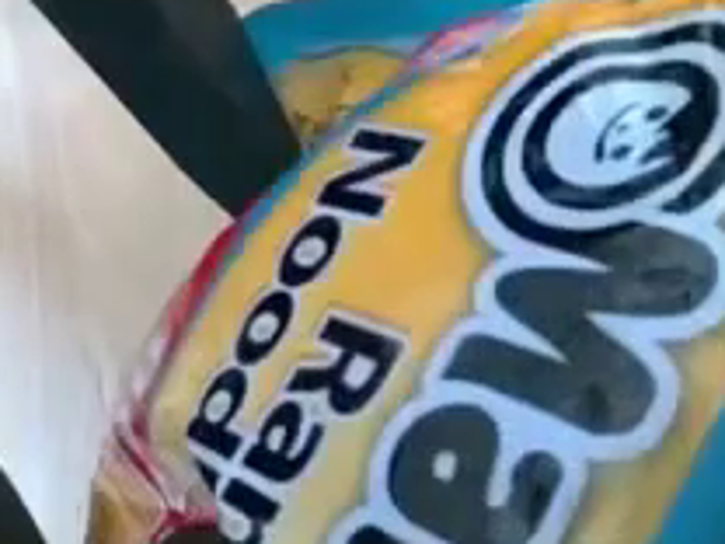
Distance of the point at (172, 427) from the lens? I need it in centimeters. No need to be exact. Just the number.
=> 9
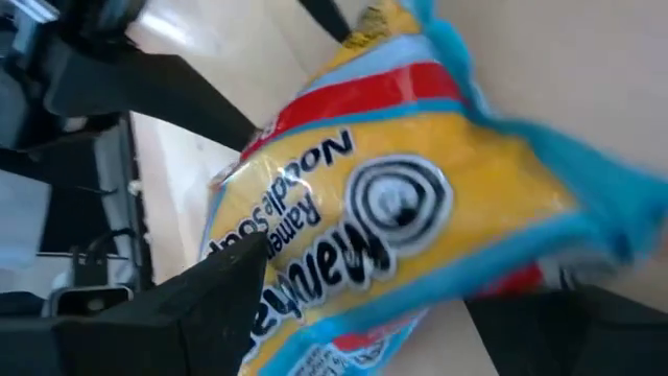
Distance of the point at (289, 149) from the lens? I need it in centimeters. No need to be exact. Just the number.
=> 10
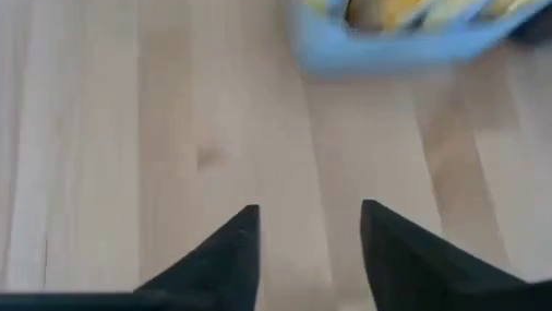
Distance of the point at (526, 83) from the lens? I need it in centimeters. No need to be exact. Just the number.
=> 32
